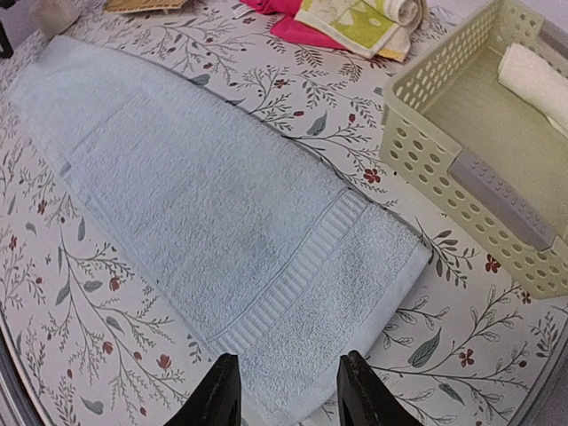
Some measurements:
### Is it more than 15 centimeters from the camera to the spot at pixel x=110, y=157? Yes or no?
yes

### Depth to the spot at pixel x=331, y=24, please.
27.9 centimeters

### need distance the spot at pixel x=51, y=175 to the spot at pixel x=331, y=24
36.6 centimeters

### Depth of the spot at pixel x=325, y=330 from the viewer?
20.2 centimeters

### Camera distance of the spot at pixel x=51, y=175?
28.7 centimeters

### Tell me the distance from the viewpoint to the spot at pixel x=67, y=163.
28.8 centimeters

### In terms of depth, which comes first from the camera: the spot at pixel x=243, y=57 or the spot at pixel x=34, y=303?
the spot at pixel x=34, y=303

